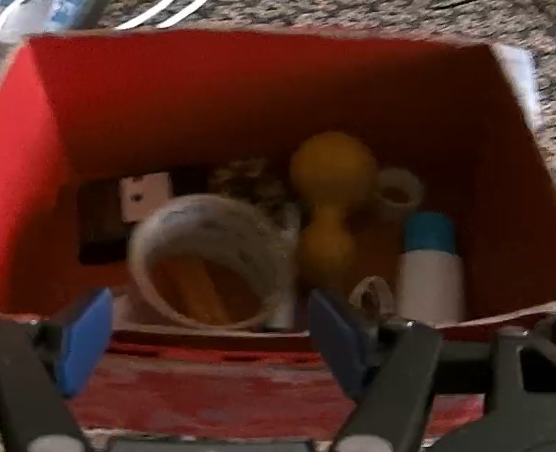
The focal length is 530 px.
In this picture, how far from the camera is the surface at (x=514, y=70)? Answer in inches.
17.5 inches
Tell me if the surface at (x=468, y=261) is farther away than the surface at (x=518, y=282).
yes
Along the viewing direction, how far away is the surface at (x=148, y=132)? Answer in inches.
13.6 inches
Estimate the real-world distance between the surface at (x=319, y=56) and the surface at (x=518, y=282). Answer in inches.
6.7 inches
How far from the camera would you say the surface at (x=319, y=56) is? Answer in inches.
11.8 inches
how far the surface at (x=375, y=405) from the surface at (x=66, y=171)
Answer in inches.
13.5 inches
Is the surface at (x=375, y=405) in excess of 4 inches from the lens?
no
quick q: the surface at (x=66, y=171) under 10 inches from the cam?
no
